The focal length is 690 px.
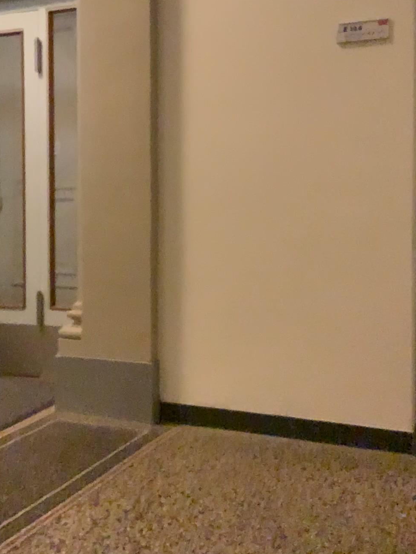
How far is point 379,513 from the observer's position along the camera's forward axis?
7.63ft

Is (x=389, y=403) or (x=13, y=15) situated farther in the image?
(x=13, y=15)

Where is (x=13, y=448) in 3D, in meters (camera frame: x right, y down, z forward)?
(-0.80, 0.70, 2.86)

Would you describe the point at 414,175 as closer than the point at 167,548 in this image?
No

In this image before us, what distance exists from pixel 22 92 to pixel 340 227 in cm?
213

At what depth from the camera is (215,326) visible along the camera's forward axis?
321 centimetres

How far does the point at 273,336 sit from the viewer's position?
312 centimetres

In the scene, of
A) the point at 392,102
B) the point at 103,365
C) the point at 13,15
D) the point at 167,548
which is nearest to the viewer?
the point at 167,548

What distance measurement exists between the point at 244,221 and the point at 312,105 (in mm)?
587

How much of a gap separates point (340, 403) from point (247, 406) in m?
0.41

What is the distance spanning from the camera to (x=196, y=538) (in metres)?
2.13

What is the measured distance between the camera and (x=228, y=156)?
123 inches

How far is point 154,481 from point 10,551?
657mm

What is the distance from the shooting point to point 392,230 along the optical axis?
9.52 feet

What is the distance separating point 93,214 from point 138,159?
361 mm

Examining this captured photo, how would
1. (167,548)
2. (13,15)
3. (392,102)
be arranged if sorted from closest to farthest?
(167,548) < (392,102) < (13,15)

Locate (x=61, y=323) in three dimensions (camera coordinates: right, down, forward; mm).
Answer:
(-866, 275, 4081)

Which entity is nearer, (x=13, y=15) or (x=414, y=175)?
(x=414, y=175)

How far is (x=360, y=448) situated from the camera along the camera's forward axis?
116 inches

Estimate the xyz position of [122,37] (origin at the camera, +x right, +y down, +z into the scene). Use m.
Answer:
(-0.40, -1.13, 3.17)

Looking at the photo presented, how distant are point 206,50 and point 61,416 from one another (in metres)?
1.84

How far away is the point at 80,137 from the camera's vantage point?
3.31 metres

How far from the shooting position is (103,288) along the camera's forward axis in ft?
10.9
